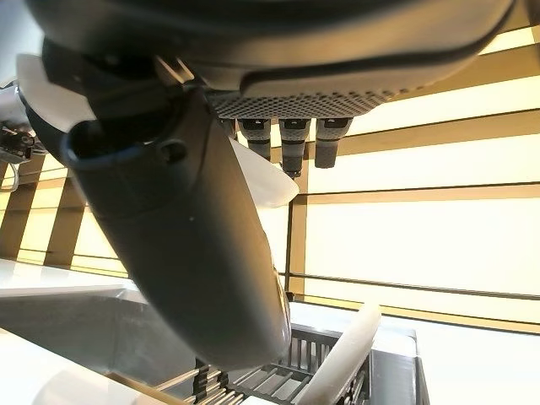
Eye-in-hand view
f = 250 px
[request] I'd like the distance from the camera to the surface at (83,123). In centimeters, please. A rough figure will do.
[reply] 5 centimeters
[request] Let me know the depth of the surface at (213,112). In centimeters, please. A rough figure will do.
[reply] 6 centimeters
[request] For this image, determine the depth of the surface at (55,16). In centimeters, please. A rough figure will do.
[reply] 4 centimeters
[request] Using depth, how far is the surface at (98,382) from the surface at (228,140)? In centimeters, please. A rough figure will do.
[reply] 23 centimeters
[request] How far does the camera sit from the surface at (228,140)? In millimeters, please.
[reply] 63 millimeters
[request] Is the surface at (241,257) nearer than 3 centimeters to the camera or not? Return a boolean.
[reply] false
